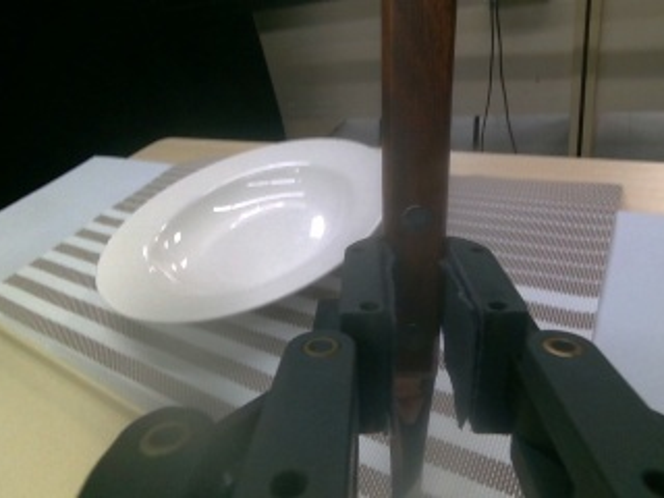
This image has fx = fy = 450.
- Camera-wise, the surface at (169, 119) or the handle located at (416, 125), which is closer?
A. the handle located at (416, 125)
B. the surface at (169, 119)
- A. the handle located at (416, 125)
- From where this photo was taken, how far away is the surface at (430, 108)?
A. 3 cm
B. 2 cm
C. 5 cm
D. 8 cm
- D. 8 cm
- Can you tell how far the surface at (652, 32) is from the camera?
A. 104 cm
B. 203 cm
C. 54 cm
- A. 104 cm
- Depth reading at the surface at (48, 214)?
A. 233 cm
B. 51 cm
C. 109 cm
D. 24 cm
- B. 51 cm
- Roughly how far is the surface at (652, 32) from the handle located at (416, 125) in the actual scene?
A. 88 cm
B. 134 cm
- B. 134 cm
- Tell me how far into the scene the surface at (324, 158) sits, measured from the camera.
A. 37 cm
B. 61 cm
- A. 37 cm
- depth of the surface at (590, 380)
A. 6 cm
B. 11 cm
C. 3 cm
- A. 6 cm
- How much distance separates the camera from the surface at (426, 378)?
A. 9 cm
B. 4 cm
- A. 9 cm
